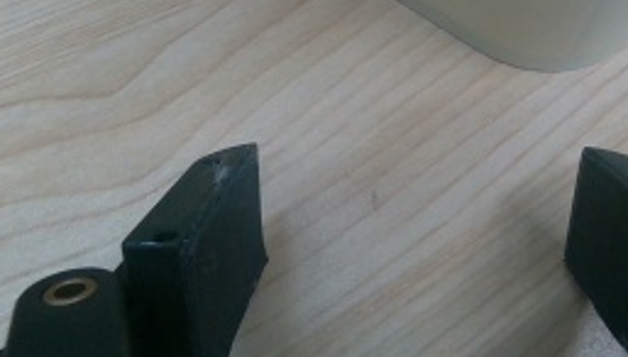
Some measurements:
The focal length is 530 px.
pixel column 318, row 196 camera range: 0.113 metres
pixel column 485, row 226 z distance from camera: 0.107 metres
pixel column 177, row 116 distance to camera: 0.125 metres
pixel column 580, row 262 depth: 0.096 metres
pixel column 240, row 177 depth estimate: 0.084 metres
pixel column 450, row 223 depth value: 0.108 metres
spatial distance pixel column 240, row 177 to pixel column 318, row 196: 0.032 metres
pixel column 399, row 284 distance to camera: 0.103 metres
